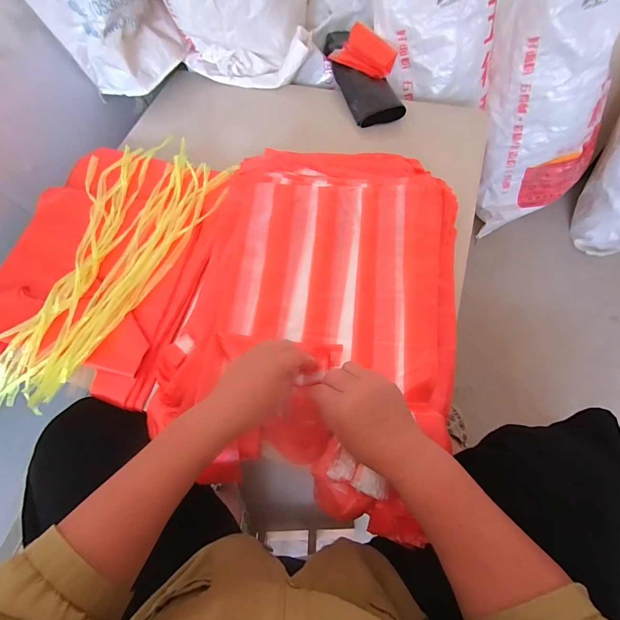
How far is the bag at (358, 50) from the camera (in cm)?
69.6
